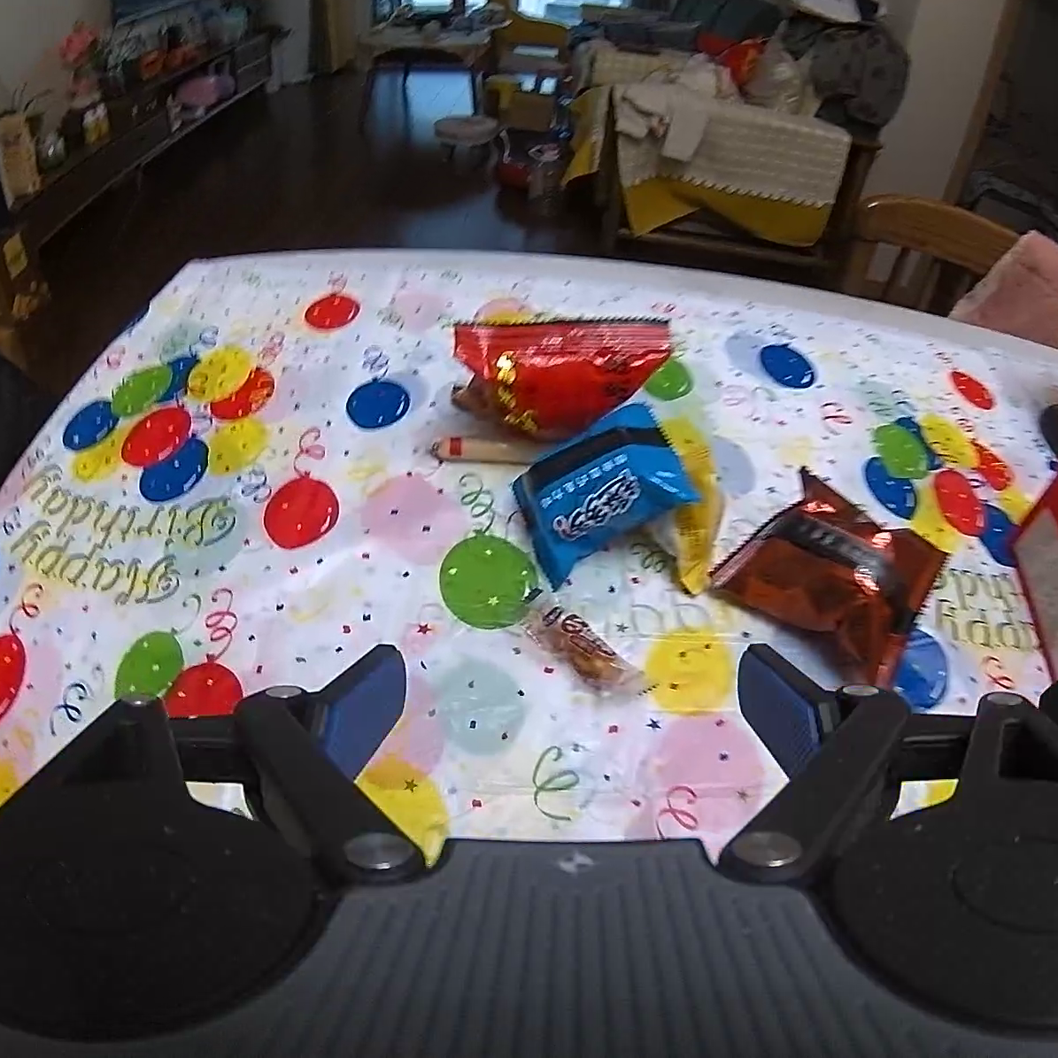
Relative to the camera, the blue packet sits at a depth of 11.4 in.
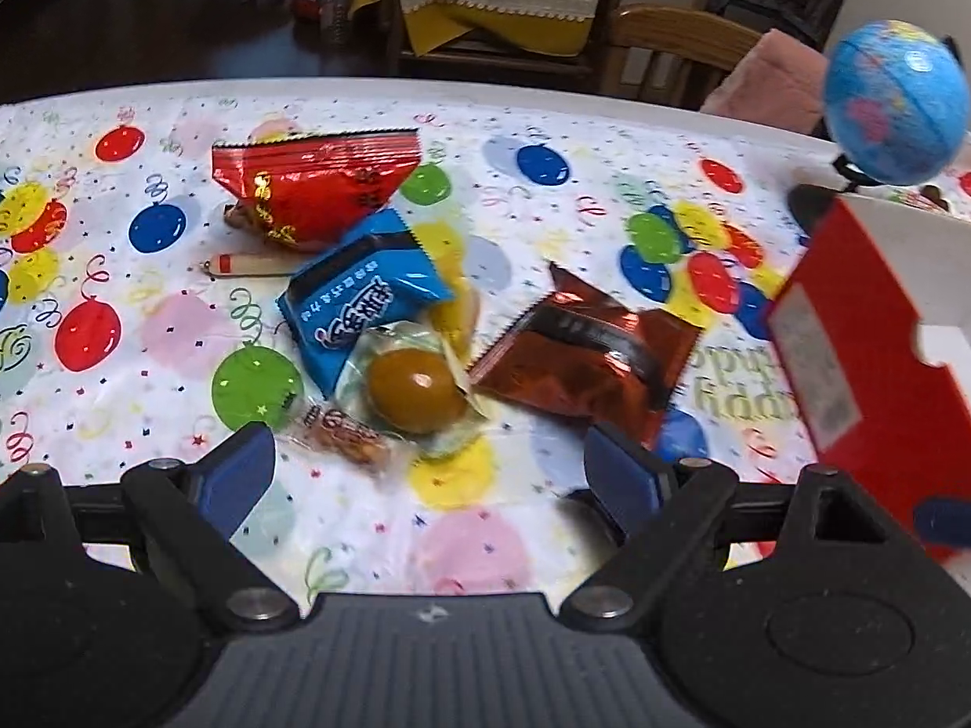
Relative to the camera, the egg @ column 412, row 389 sits at a depth of 9.9 in.
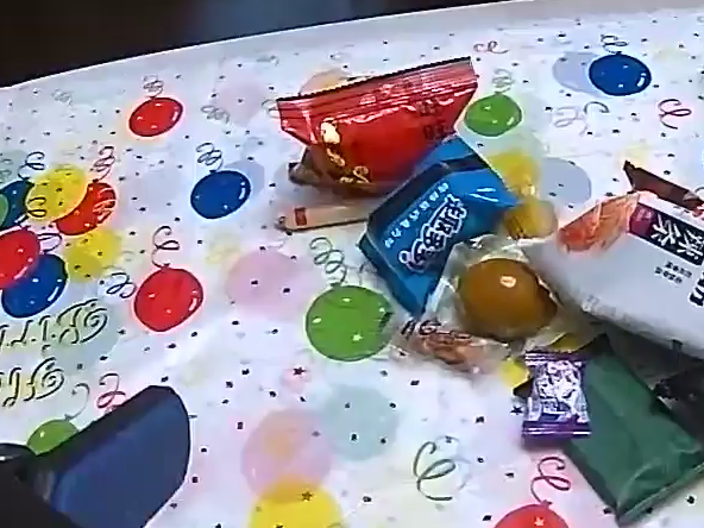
Relative to the camera, the red packet @ column 365, row 132 sits at a depth of 18.2 in.
